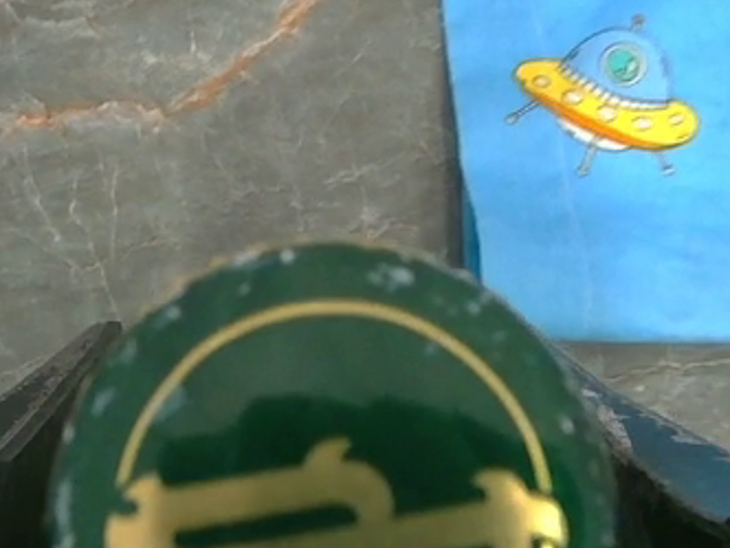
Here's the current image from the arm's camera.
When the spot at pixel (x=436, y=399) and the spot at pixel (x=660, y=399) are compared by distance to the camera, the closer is the spot at pixel (x=436, y=399).
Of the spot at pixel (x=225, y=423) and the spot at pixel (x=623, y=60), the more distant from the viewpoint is the spot at pixel (x=623, y=60).
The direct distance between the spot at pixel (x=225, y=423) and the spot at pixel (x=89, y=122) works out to 0.204 m.
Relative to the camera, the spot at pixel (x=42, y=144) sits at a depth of 0.249 m.
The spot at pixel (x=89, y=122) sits 0.252 m from the camera.
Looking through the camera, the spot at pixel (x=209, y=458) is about 0.069 m away.
